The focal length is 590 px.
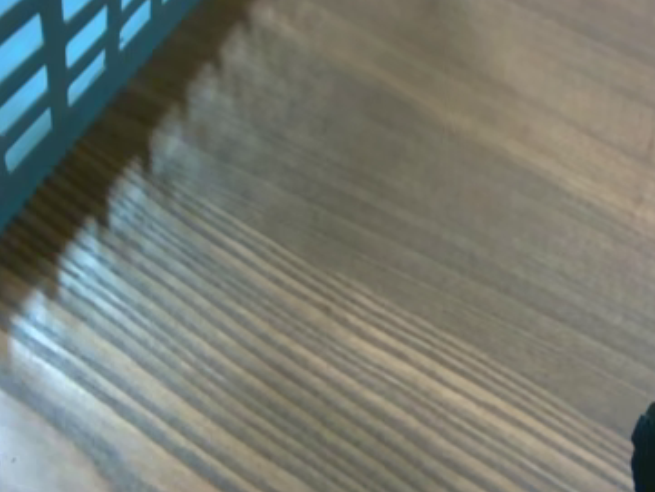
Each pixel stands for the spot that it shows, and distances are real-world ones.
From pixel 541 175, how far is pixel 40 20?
26.1cm

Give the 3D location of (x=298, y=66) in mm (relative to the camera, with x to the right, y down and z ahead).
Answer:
(-16, -102, 333)

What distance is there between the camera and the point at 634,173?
349 mm

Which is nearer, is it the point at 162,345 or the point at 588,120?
the point at 162,345

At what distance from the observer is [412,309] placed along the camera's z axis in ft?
0.900

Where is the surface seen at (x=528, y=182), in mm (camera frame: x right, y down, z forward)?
(112, -35, 327)

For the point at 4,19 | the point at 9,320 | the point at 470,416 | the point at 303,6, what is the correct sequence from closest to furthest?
the point at 4,19
the point at 9,320
the point at 470,416
the point at 303,6

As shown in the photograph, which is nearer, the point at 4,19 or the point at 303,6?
the point at 4,19

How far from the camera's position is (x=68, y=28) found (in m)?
0.198

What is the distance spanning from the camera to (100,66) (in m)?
0.243

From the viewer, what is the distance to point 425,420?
0.250m

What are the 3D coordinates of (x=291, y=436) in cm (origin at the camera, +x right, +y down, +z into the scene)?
(-1.4, 7.6, 23.6)

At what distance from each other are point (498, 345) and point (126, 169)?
0.193 m

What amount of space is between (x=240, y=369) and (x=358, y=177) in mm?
117

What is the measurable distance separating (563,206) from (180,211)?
0.205m

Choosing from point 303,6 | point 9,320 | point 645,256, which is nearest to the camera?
point 9,320

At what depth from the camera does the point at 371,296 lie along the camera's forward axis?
27.3cm

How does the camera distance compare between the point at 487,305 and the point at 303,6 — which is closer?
the point at 487,305

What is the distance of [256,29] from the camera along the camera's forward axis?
34.1cm

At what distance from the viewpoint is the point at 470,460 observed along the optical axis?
0.246 metres

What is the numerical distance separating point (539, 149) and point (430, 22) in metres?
0.110

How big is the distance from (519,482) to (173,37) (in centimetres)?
28.1

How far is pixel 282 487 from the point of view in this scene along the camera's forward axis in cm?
22.6
